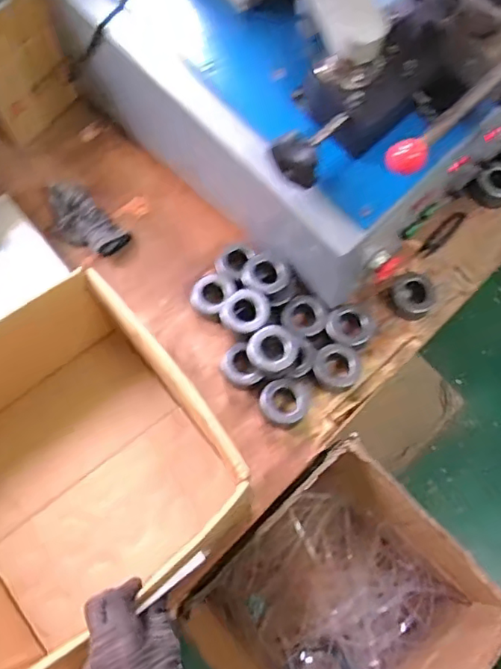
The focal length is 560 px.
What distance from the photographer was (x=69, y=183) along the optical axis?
0.837m

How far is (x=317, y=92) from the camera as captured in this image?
642mm

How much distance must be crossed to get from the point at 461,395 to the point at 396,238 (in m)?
0.752

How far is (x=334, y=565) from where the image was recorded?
89.2 centimetres

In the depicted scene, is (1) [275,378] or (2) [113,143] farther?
(2) [113,143]

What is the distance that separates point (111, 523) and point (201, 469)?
0.132m

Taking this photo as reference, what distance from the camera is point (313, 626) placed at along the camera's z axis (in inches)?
34.12

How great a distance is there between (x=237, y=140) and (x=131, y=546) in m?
0.510

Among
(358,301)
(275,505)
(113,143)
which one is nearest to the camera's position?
(275,505)

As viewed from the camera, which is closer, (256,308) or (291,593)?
(256,308)

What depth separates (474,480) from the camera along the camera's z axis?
133.0cm

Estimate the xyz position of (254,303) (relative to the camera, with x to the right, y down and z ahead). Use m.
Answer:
(0.005, -0.040, 0.742)

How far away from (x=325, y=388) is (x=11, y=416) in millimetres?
426

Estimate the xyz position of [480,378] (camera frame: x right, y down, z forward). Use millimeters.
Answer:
(565, 109, 1398)

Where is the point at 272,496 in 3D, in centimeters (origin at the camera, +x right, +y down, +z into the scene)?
(2.8, 20.9, 72.3)

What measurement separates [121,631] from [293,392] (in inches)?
13.97

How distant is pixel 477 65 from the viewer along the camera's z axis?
597 millimetres

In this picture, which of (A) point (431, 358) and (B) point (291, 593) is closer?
(B) point (291, 593)

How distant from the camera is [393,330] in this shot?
793 millimetres

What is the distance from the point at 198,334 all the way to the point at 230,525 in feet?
0.875

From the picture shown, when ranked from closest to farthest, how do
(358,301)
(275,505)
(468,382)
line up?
1. (275,505)
2. (358,301)
3. (468,382)

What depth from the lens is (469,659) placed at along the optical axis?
2.344ft

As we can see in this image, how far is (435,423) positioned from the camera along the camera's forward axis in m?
1.357
